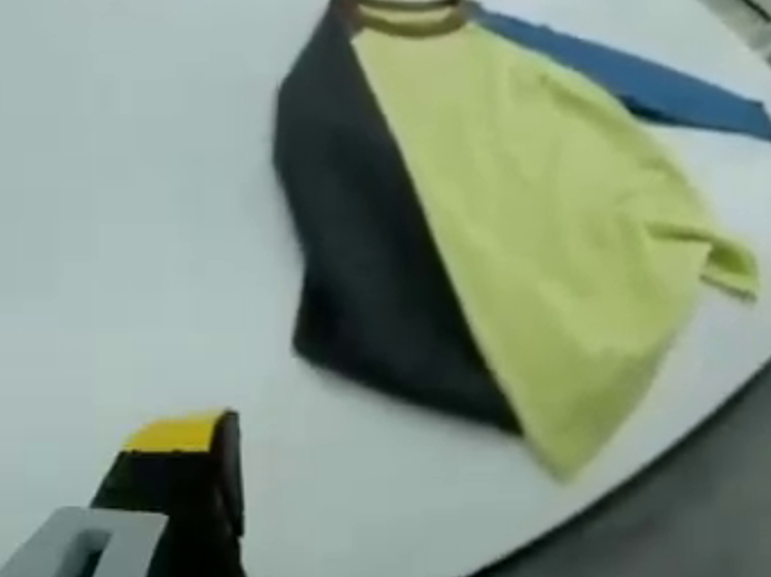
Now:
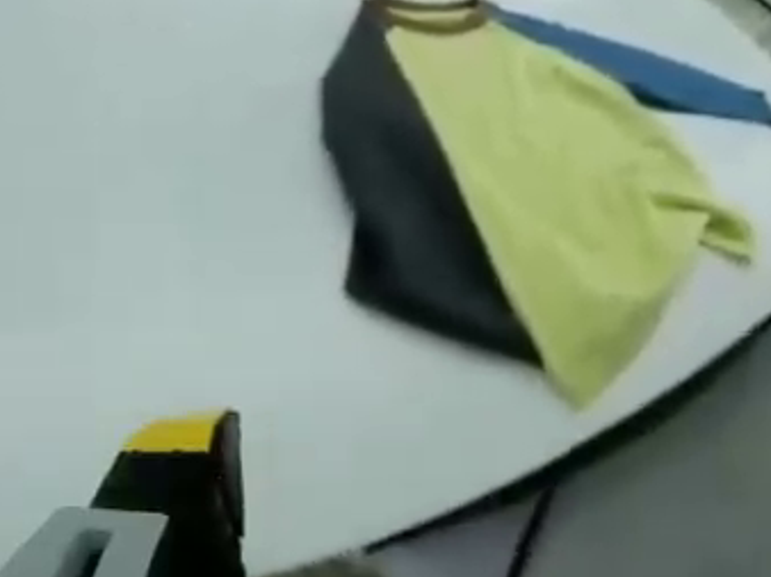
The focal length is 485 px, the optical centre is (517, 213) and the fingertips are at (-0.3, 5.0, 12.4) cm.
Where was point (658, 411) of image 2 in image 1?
[652, 473]
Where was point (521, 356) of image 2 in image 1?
[496, 423]
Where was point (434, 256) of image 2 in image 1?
[395, 305]
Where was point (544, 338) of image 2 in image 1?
[522, 399]
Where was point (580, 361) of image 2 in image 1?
[565, 425]
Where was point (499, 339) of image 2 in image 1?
[470, 404]
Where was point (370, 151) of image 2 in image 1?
[326, 178]
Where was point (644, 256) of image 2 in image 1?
[639, 299]
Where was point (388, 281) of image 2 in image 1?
[344, 336]
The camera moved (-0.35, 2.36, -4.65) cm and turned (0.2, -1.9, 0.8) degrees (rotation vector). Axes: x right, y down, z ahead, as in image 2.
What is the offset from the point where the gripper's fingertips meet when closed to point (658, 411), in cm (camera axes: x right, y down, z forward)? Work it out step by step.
In image 1: (652, 473)
Lens distortion: too large to triangulate
Depth ≈ 30.0 cm
Right of the camera ≈ 9.5 cm
Down from the camera ≈ 13.5 cm
From the fingertips = (right, down, depth) - fingertips = (9.5, 13.5, 30.0) - (-0.3, 5.0, 12.4) = (9.8, 8.5, 17.6) cm
If I closed now, would that point be between the fingertips? no
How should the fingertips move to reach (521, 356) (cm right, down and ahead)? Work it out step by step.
In image 1: (496, 423)
Lens distortion: too large to triangulate
Depth ≈ 28.3 cm
Right of the camera ≈ 0.2 cm
Down from the camera ≈ 8.6 cm
From the fingertips = (right, down, depth) - fingertips = (0.2, 8.6, 28.3) - (-0.3, 5.0, 12.4) = (0.5, 3.6, 15.9) cm
If I closed now, would that point be between the fingertips? no
